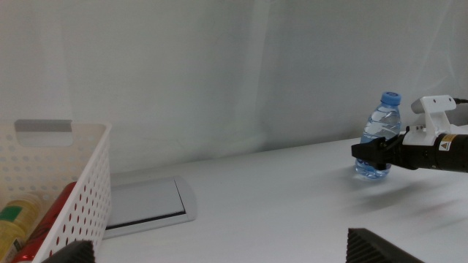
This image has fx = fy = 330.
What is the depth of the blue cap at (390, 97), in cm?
52.1
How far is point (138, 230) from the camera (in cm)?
47.1
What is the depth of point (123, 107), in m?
0.54
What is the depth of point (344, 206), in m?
0.51
